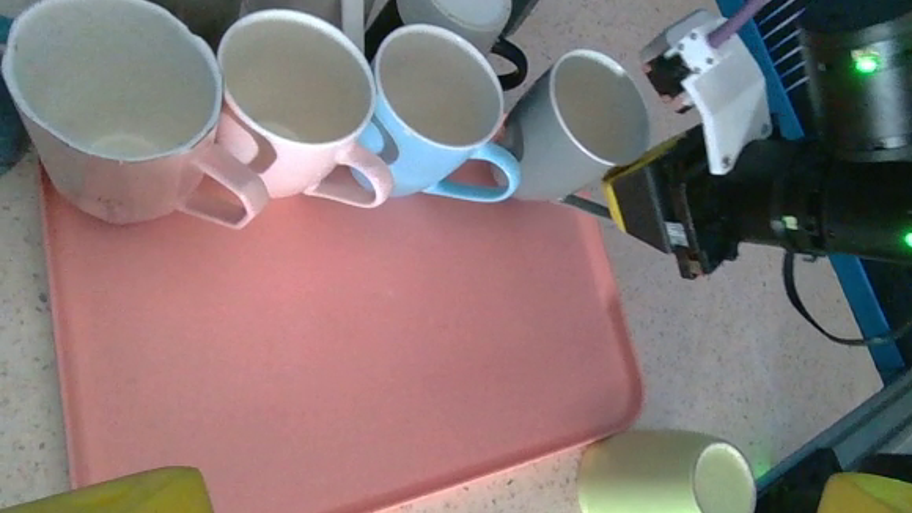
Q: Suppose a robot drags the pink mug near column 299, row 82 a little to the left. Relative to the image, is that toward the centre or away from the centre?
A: away from the centre
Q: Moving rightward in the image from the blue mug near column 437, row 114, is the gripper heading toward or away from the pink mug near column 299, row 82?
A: away from
